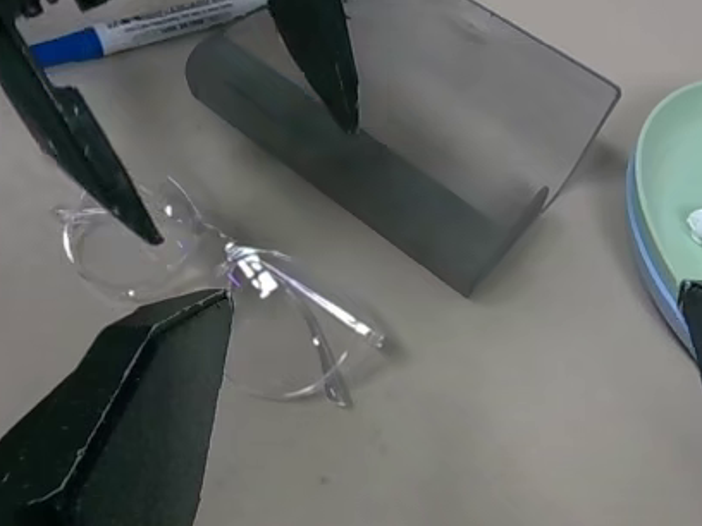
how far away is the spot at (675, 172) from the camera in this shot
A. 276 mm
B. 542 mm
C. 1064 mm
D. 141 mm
A
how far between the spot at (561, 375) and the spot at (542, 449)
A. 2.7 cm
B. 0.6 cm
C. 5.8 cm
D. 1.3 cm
A
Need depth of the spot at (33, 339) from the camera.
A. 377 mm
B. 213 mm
B
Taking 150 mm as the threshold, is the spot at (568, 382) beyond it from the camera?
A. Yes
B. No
A
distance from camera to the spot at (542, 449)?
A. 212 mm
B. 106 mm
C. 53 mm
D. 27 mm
A
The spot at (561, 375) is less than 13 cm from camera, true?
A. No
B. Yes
A
